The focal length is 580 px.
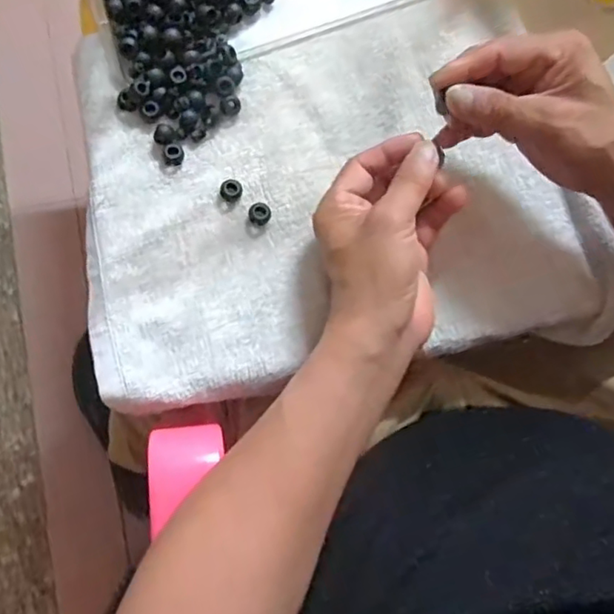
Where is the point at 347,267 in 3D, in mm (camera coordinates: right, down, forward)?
(23, -26, 343)

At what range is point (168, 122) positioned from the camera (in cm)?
40.0

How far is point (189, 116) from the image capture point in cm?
40.1

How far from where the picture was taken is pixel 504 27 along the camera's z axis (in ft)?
1.46

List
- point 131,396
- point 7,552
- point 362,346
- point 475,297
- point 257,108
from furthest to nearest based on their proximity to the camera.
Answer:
point 7,552, point 475,297, point 257,108, point 131,396, point 362,346

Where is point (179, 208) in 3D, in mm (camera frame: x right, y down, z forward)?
(-90, -71, 396)

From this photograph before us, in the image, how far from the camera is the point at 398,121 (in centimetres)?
42.9

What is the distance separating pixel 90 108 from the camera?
0.40 m

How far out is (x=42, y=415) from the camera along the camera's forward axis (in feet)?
2.76

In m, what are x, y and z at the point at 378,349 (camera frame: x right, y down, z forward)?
(0.038, 0.021, 0.338)

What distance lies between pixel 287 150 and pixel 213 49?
93 millimetres

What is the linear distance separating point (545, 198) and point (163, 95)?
0.29 m

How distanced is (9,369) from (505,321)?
2.272 ft

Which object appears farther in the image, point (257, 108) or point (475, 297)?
point (475, 297)

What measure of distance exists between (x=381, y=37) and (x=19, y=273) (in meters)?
0.65

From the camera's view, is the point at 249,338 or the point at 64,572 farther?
the point at 64,572

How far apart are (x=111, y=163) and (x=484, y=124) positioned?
0.25 meters

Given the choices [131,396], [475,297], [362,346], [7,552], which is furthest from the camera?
[7,552]

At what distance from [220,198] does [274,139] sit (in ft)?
0.20

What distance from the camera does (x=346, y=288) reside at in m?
0.34

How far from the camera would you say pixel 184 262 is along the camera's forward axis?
0.39 metres

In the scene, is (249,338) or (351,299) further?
(249,338)

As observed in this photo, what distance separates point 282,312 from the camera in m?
0.40
